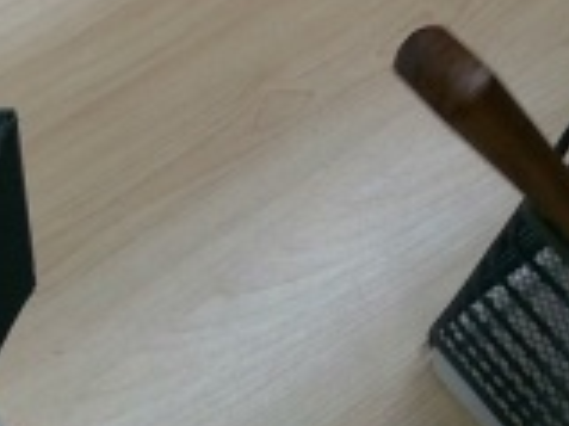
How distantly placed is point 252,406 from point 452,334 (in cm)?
7.6

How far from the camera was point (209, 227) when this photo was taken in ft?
1.022

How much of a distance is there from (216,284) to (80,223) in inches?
2.37

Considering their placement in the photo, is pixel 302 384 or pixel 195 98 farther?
pixel 195 98

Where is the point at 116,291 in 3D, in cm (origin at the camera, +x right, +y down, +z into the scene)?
(-6.4, 3.0, 29.8)

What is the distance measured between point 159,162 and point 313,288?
0.083 meters

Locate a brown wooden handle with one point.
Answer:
[499, 141]

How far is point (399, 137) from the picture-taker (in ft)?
1.092

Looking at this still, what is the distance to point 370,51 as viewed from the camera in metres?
0.352

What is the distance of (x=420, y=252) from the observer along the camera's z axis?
1.019 ft

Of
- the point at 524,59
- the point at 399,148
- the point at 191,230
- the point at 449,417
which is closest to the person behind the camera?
the point at 449,417

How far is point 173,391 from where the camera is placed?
283 millimetres

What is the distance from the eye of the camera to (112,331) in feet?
0.958

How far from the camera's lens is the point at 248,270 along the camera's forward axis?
0.304 metres

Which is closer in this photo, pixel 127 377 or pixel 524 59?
pixel 127 377

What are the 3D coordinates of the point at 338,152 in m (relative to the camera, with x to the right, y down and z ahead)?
(0.022, -0.026, 0.328)

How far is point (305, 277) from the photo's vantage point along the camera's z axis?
0.304m

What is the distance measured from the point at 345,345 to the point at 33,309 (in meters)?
0.117
